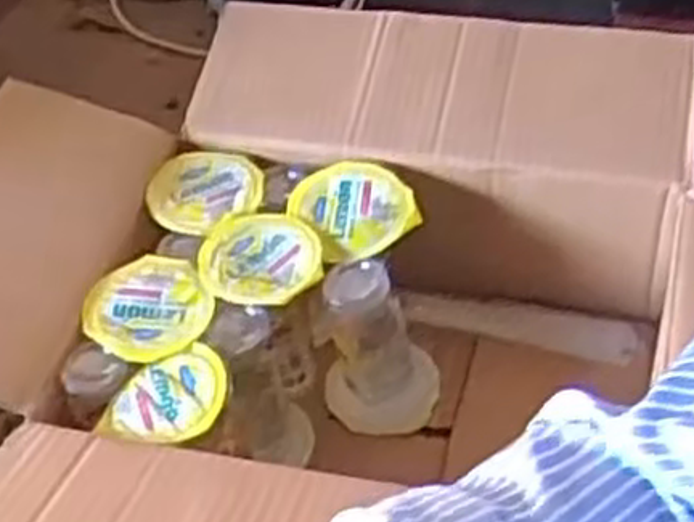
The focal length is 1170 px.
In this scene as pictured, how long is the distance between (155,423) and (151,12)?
1.862 feet

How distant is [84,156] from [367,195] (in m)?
0.19

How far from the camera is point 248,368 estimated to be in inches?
26.56

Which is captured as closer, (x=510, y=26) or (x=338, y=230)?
(x=338, y=230)

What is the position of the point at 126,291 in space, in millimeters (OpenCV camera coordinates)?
(-131, 18, 692)

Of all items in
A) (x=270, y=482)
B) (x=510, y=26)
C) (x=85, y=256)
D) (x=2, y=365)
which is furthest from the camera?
(x=510, y=26)

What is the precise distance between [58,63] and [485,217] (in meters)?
0.49

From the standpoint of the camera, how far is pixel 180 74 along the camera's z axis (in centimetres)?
105.7

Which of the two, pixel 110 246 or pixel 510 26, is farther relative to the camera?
pixel 510 26

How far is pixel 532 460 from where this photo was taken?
15.16 inches

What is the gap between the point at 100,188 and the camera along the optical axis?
0.76 m

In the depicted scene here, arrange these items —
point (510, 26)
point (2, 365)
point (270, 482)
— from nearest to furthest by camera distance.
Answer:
point (270, 482)
point (2, 365)
point (510, 26)

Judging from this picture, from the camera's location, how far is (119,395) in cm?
64.7

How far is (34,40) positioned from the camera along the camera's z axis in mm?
1079

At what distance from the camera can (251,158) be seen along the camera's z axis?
2.545 ft

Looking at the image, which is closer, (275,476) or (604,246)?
(275,476)

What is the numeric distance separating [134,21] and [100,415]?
530 mm

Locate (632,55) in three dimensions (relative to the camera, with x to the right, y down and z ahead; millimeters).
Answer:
(192, -139, 791)

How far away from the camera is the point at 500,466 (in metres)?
0.39

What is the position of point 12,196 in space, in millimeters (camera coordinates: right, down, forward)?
(-208, -40, 725)

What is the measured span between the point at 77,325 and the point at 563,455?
1.215ft

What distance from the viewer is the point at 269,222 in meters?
0.73

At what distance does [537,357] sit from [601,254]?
81 mm
